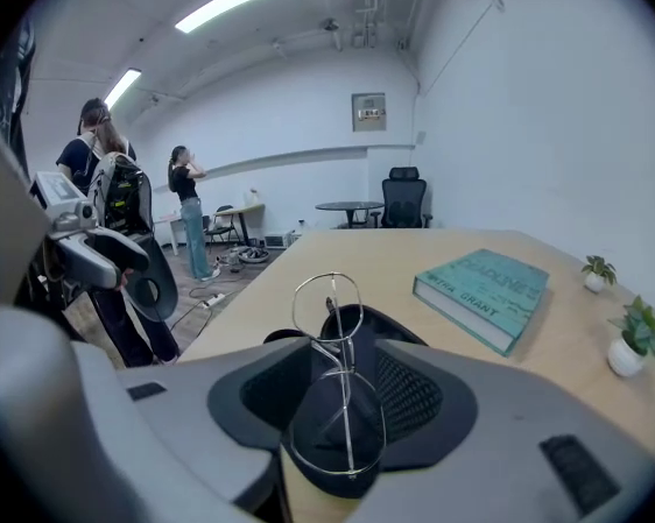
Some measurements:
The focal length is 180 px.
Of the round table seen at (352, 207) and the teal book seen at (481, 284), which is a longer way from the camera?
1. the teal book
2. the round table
2
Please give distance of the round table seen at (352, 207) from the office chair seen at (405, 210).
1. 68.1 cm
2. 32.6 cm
1
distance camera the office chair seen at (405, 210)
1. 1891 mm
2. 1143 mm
1
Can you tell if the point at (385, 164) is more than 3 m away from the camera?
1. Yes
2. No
2
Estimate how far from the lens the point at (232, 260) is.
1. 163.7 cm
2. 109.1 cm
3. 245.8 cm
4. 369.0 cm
3
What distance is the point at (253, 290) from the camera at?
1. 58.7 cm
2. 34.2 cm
2
